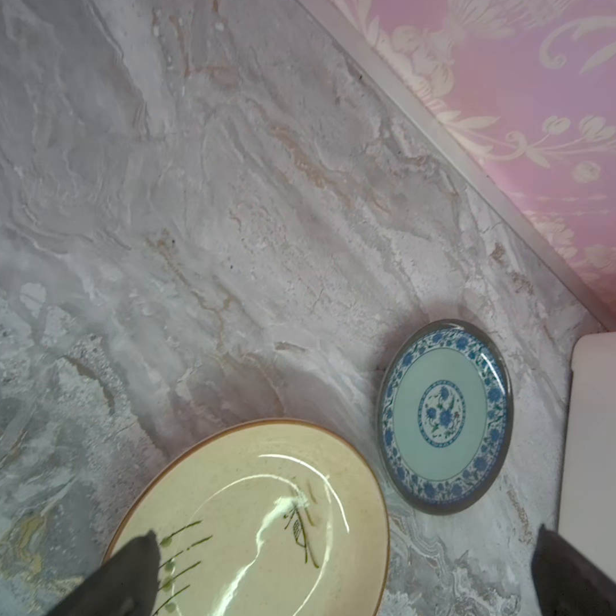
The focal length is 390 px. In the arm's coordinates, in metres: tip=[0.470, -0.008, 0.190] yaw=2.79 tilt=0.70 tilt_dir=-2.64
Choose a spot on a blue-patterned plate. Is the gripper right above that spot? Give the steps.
Blue-patterned plate: at (447, 405)
Spot straight below the gripper: (218, 438)
Offset right in the picture ~ 0.200 m
Offset up in the picture ~ 0.001 m
Picture right, in the arm's axes = (cos(yaw), sin(yaw)) = (cos(2.79), sin(2.79)) = (-0.939, 0.344)
Picture up, in the arm's axes = (-sin(yaw), cos(yaw)) = (-0.344, -0.939)
Move = offset right * picture right + offset up * picture up = 0.200 * (-0.939, 0.344) + 0.001 * (-0.344, -0.939) = (-0.188, 0.068) m
Goal = tip + move = (0.470, -0.008) + (-0.188, 0.068) = (0.282, 0.060) m
Distance to move = sqrt((-0.188)**2 + 0.068**2) = 0.200 m
Lined up (within 0.02 m)? 0.200 >= 0.02, so no
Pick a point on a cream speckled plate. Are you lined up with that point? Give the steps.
Cream speckled plate: at (264, 512)
Spot straight below the gripper: (218, 438)
Offset right in the picture ~ 0.036 m
Offset up in the picture ~ -0.056 m
Picture right, in the arm's axes = (cos(yaw), sin(yaw)) = (cos(2.79), sin(2.79)) = (-0.939, 0.344)
Picture up, in the arm's axes = (-sin(yaw), cos(yaw)) = (-0.344, -0.939)
Move = offset right * picture right + offset up * picture up = 0.036 * (-0.939, 0.344) + (-0.056) * (-0.344, -0.939) = (-0.015, 0.065) m
Goal = tip + move = (0.470, -0.008) + (-0.015, 0.065) = (0.455, 0.057) m
Distance to move = sqrt((-0.015)**2 + 0.065**2) = 0.067 m
Lined up (within 0.02 m)? 0.067 >= 0.02, so no
